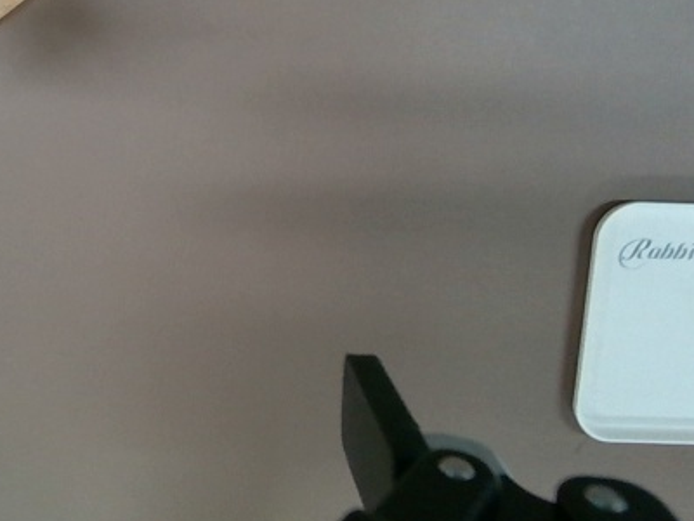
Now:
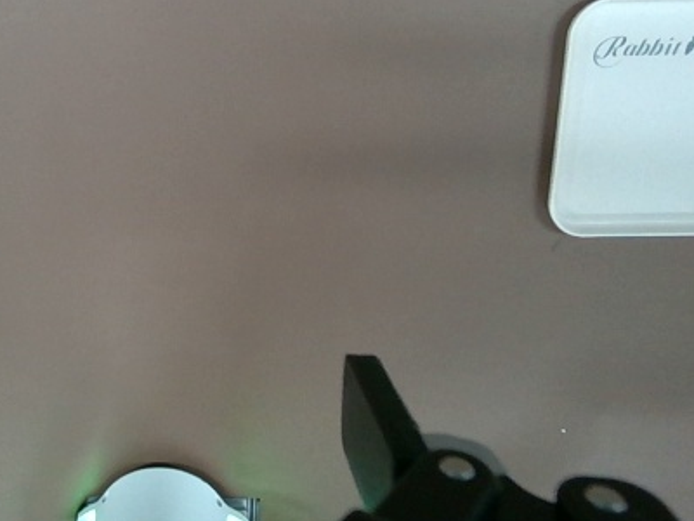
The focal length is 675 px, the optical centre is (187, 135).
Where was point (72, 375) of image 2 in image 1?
out of view
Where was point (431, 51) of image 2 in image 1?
[457, 244]
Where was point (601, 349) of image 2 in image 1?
out of view
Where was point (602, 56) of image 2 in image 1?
[627, 257]
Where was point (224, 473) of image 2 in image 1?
out of view
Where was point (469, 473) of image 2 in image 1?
on the gripper
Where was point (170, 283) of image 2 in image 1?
[174, 475]
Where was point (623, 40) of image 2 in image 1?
[648, 243]
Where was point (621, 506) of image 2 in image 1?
on the gripper
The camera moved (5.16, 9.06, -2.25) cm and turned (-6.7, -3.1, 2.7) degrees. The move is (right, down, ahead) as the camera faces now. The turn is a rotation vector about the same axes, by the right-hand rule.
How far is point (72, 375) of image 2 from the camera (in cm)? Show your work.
Same point in image 1: out of view, so can't triangulate
Depth by eye ~ 70.2 cm
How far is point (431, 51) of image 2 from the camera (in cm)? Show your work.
Same point in image 1: (457, 244)
Lens distortion: small
With the camera's turn undone = (457, 244) rotated by (6.7, 3.1, -2.7) degrees = (500, 152)
Shift in y = 152 - 51 = 101 px
Pixels from centre = 152 - 135 = 17 px
Depth = (focal length * move down - pixels from centre * move ahead) / shift = (675 * 9.06 - 17 * (-2.25)) / 101 = (6115.5 - (-38.25)) / 101 = 6153.75 / 101 = 60.9 cm
